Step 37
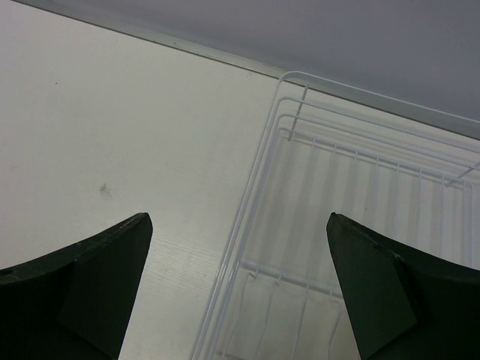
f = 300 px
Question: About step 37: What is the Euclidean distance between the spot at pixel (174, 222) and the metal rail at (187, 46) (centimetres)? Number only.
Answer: 30.0

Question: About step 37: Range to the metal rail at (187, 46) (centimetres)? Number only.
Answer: 49.4

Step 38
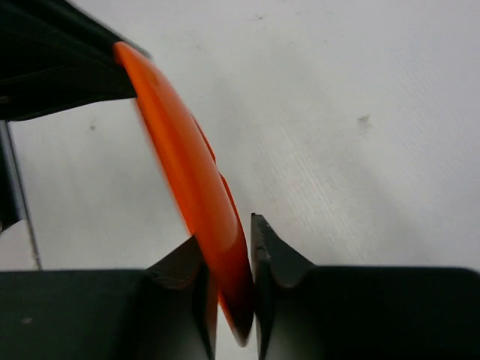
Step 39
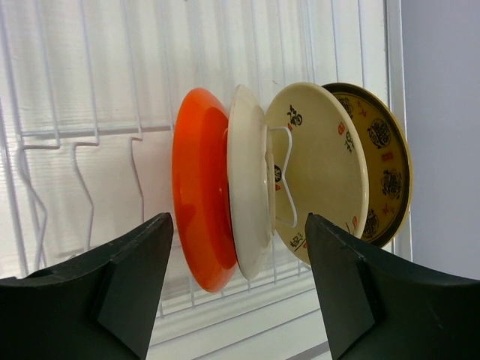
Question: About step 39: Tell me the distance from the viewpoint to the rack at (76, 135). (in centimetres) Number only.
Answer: 24.5

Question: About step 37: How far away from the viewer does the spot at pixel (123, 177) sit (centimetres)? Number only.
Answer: 39.9

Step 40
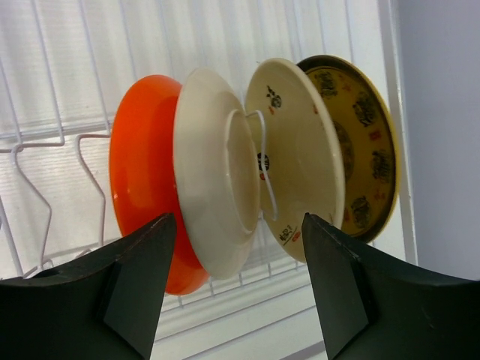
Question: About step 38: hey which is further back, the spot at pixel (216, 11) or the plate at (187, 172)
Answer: spot at pixel (216, 11)

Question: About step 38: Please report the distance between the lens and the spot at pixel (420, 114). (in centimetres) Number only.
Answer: 29.7

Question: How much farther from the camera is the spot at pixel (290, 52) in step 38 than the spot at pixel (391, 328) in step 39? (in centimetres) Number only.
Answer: 29.1

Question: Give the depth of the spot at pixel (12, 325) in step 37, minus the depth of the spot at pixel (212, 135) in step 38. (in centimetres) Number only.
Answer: -29.8

